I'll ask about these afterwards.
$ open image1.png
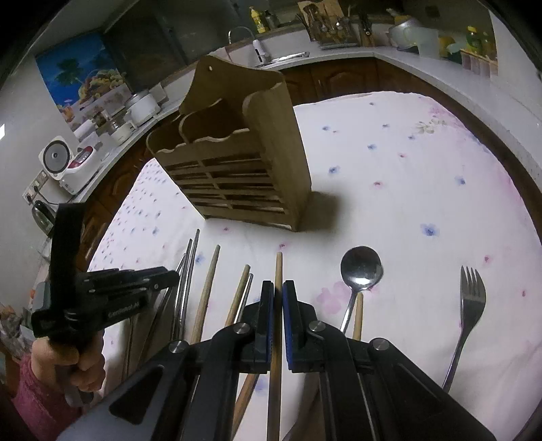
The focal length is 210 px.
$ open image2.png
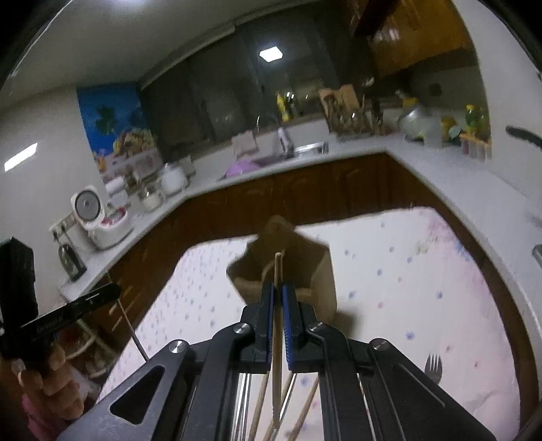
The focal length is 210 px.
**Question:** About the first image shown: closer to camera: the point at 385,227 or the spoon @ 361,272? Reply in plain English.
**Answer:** The spoon @ 361,272 is nearer the lens.

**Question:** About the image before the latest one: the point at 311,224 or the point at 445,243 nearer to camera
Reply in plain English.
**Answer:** The point at 445,243, it seems.

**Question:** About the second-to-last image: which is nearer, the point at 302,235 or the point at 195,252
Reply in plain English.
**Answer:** That would be the point at 302,235.

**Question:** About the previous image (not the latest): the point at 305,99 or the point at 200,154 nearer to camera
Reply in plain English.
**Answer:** It looks like the point at 200,154 is nearer.

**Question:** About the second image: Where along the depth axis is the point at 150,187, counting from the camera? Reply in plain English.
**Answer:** The camera is 142.6 cm from the point at 150,187.

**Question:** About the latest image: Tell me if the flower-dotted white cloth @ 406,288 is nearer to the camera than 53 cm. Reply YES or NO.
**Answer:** YES.

